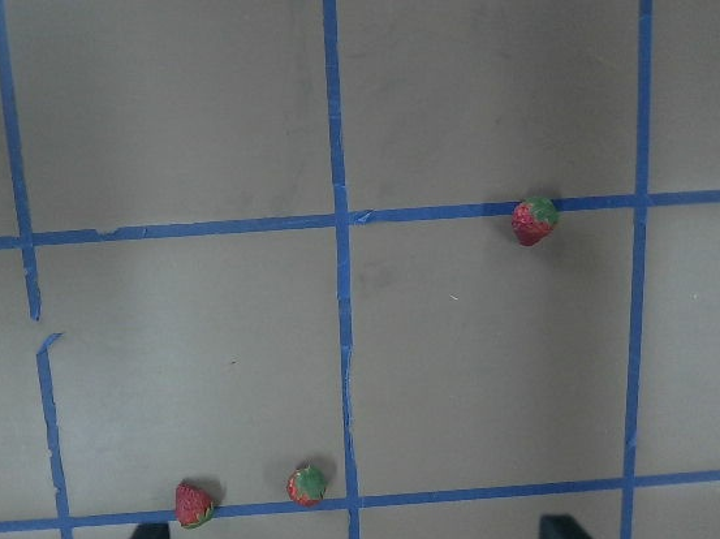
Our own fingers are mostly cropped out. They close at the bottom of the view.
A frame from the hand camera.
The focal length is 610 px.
1. Do we move right or left to line up with the strawberry located at (535, 214)?
Right
2. On the wrist camera, does the arm need to shift up or down to be pointed dead at the strawberry located at (535, 214)?
Up
3. The strawberry located at (535, 214) — how far ahead of the fingertips along the approach axis? Round it. Write numbers in words.
Thirty centimetres
